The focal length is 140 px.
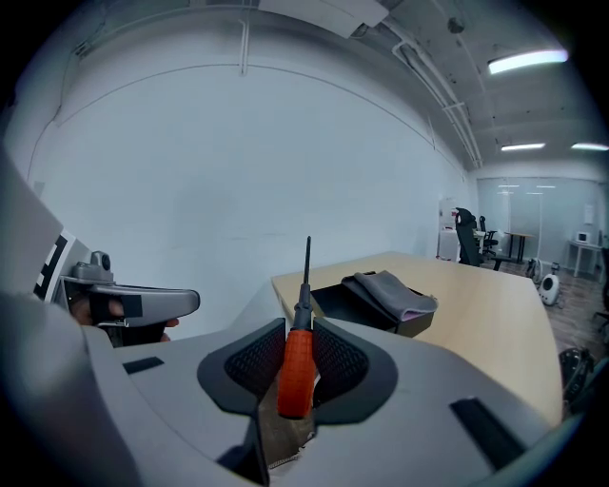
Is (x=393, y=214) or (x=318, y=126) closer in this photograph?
(x=318, y=126)

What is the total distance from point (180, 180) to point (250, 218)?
0.390 meters

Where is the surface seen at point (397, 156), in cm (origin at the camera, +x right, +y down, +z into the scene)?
(83.9, -80.1, 104.4)

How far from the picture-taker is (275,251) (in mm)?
726

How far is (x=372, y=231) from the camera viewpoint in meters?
0.981

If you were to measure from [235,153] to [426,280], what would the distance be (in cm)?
104.7

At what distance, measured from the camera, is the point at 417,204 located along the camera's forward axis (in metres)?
1.224

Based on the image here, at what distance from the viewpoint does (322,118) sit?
2.423 feet

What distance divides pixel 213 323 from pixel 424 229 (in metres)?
2.047

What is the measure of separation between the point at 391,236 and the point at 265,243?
0.987 metres

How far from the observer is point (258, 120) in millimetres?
603

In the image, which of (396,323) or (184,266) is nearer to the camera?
(396,323)

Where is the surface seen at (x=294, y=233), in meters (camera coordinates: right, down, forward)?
(-0.052, -0.061, 0.754)

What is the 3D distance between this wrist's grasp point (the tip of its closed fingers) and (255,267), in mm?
637

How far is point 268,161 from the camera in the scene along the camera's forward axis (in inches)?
25.91

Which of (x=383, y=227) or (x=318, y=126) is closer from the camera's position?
(x=318, y=126)

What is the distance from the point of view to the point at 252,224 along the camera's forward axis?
0.668m

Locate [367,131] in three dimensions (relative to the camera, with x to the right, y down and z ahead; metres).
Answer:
(0.491, -0.879, 0.889)

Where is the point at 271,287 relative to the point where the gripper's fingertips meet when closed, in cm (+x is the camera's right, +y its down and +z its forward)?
(-16.7, 17.4, 63.0)

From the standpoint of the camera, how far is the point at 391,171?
3.354 feet

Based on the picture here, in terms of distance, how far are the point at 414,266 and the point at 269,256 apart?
77.8cm

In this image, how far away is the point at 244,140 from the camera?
0.596m

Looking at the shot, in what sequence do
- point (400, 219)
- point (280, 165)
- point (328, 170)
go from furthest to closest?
1. point (400, 219)
2. point (328, 170)
3. point (280, 165)

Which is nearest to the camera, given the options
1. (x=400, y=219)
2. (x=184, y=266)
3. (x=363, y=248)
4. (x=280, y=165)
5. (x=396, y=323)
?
(x=396, y=323)

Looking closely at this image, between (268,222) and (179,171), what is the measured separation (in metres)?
0.505

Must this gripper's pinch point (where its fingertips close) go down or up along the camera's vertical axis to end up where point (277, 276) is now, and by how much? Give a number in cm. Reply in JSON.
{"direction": "down", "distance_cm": 11.0}

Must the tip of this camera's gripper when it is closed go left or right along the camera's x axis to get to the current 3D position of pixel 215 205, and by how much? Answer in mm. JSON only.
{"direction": "left", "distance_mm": 403}
